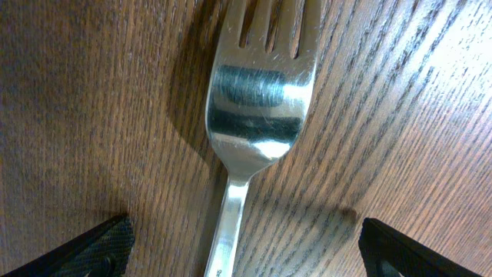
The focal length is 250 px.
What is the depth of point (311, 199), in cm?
9.5
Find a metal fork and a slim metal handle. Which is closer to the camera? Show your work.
Metal fork: at (262, 81), depth: about 6.5 cm
Slim metal handle: at (224, 245), depth: about 9.5 cm
Depths: 6.5 < 9.5
Answer: metal fork
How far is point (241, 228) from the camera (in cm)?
9.9
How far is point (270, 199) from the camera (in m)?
0.094
